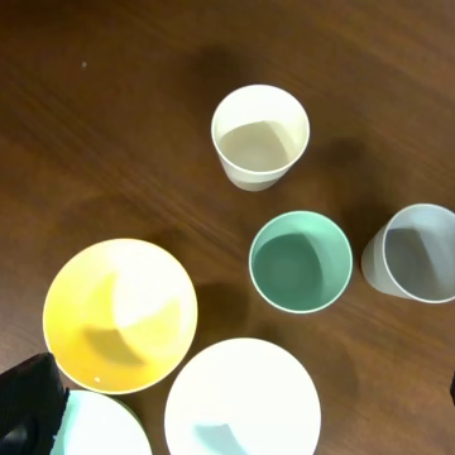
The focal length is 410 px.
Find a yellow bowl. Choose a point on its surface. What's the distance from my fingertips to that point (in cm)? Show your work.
Where the fingertips would meet: at (258, 374), depth ≈ 9.5 cm
Yellow bowl: at (119, 311), depth ≈ 36.7 cm
Forward = object depth − fingertip depth = 36.7 − 9.5 = 27.2 cm
Right of the fingertips ≈ -12.7 cm
Down from the fingertips ≈ 4.1 cm
Straight-line distance = √(forward² + right² + down²) = √(27.2² + (-12.7)² + 4.1²) = 30.3 cm
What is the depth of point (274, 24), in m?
0.443
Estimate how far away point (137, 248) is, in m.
0.342
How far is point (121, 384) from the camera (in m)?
0.326
